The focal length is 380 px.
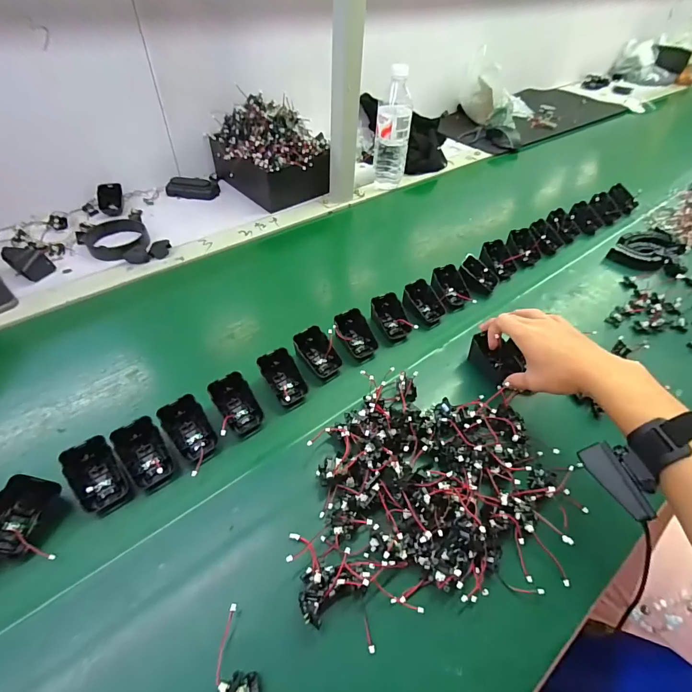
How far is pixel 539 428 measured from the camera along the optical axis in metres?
0.503

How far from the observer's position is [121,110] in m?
0.717

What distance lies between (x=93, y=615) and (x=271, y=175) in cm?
68.3

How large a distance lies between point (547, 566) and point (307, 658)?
239 millimetres

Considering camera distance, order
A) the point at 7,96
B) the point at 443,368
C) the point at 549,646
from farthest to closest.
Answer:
the point at 7,96
the point at 443,368
the point at 549,646

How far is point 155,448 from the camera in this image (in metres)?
0.427

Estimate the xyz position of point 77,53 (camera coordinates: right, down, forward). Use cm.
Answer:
(-44.1, -48.1, 63.1)

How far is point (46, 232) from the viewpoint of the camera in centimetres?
66.8

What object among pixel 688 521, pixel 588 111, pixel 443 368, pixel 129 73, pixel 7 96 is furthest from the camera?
pixel 588 111

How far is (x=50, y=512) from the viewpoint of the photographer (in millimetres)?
380

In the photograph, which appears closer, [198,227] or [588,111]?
[198,227]

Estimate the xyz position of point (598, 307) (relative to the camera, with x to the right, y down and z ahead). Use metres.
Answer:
(0.410, -0.062, 0.621)

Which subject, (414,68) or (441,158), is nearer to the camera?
(441,158)

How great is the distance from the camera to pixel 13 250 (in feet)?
1.940

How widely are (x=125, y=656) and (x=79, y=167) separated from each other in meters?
0.791

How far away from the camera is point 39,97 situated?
0.632 m

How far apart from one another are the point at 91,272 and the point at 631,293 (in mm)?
916

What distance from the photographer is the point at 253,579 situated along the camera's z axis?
355 mm

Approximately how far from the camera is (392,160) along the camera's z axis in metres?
0.841

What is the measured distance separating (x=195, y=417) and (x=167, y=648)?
8.55 inches

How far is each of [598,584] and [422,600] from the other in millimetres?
174

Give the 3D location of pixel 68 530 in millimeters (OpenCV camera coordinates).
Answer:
(-272, 181, 375)

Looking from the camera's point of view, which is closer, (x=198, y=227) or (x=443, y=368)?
(x=443, y=368)
